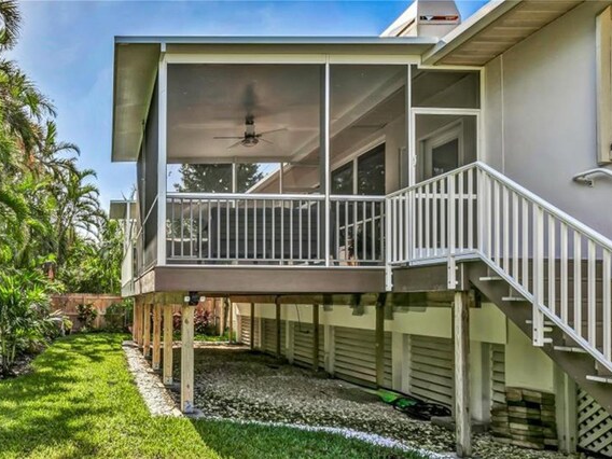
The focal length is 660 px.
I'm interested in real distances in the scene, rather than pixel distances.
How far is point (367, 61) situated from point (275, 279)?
293 cm

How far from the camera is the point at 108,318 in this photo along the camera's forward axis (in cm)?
2388

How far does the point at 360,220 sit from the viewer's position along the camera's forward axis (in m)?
9.91

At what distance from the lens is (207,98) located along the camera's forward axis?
987 cm

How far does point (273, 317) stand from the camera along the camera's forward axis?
54.7 feet

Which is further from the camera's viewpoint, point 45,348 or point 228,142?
point 45,348

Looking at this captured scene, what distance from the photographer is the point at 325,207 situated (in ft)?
26.0

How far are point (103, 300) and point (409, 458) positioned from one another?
19.8 metres

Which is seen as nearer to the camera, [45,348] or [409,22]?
[409,22]

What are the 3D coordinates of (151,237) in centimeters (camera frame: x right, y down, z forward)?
(-228, 12, 980)

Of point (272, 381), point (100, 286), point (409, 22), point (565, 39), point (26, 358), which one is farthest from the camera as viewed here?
point (100, 286)

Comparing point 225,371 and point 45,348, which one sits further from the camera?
point 45,348

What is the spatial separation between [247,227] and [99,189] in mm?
24063

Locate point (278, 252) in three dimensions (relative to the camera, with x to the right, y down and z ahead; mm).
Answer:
(-331, 280, 8003)

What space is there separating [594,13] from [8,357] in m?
10.7

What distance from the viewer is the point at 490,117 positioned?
27.8ft

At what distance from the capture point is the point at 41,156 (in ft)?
82.0

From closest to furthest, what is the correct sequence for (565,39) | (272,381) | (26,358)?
(565,39) → (272,381) → (26,358)

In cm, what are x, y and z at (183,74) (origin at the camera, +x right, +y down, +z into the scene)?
(-161, -204, 875)

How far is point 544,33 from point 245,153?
723 cm

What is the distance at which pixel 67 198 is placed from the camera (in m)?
27.7

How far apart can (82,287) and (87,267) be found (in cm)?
84

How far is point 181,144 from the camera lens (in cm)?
1280
